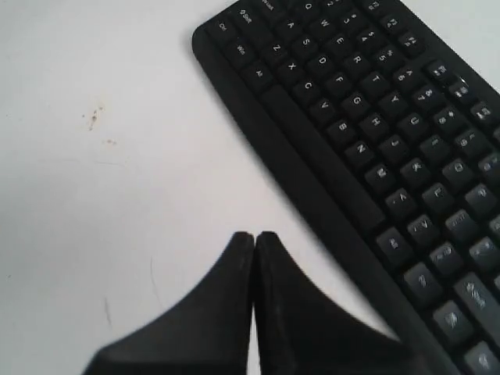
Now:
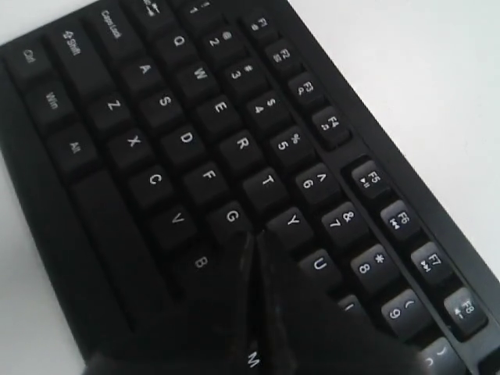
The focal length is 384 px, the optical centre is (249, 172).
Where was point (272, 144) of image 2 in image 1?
[375, 58]
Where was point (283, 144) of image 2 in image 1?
[382, 56]
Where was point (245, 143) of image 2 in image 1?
[359, 59]
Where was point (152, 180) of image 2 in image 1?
[306, 85]
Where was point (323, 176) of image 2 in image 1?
[410, 72]
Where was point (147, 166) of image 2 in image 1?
[302, 79]
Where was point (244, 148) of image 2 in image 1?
[358, 62]
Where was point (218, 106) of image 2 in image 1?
[338, 40]
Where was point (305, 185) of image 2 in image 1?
[400, 78]
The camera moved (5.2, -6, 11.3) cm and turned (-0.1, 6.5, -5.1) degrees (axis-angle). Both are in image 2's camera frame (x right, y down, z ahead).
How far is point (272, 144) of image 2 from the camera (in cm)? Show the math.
Match in image 1: (375, 58)
Lens distortion: small
Corrected for the turn = (375, 58) rotated by (0.1, -6.5, 5.1) degrees = (338, 70)
Disparity in y = 70 − 144 = -74 px
Pixels from centre = 70 − 172 = -102 px
Depth = (focal length × move down − pixels from centre × move ahead) ÷ disparity = (384 × (-6) − (-102) × 11.3) ÷ (-74) = (-2304 − (-1152.6)) ÷ (-74) = -1151.4 ÷ (-74) = 15.6 cm
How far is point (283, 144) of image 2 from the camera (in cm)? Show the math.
Match in image 1: (382, 56)
Lens distortion: small
Corrected for the turn = (382, 56) rotated by (0.1, -6.5, 5.1) degrees = (344, 69)
Disparity in y = 69 − 144 = -75 px
Pixels from centre = 69 − 172 = -103 px
Depth = (focal length × move down − pixels from centre × move ahead) ÷ disparity = (384 × (-6) − (-103) × 11.3) ÷ (-75) = (-2304 − (-1163.9)) ÷ (-75) = -1140.1 ÷ (-75) = 15.2 cm
